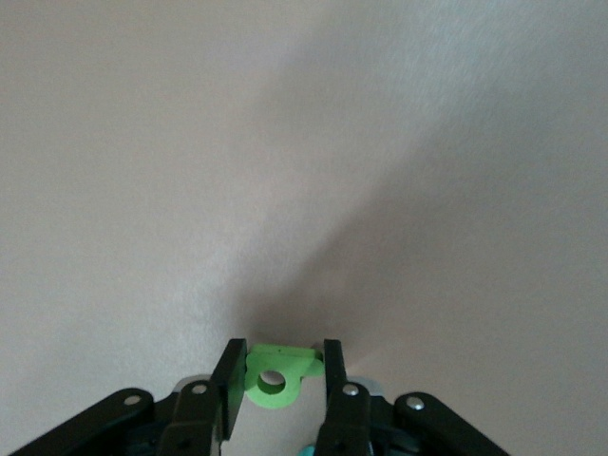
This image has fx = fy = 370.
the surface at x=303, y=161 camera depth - 0.158 m.
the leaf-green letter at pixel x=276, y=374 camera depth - 0.165 m.
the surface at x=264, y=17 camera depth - 0.154 m.
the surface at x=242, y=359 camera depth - 0.151 m.
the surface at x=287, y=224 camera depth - 0.161 m.
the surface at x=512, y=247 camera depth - 0.156 m.
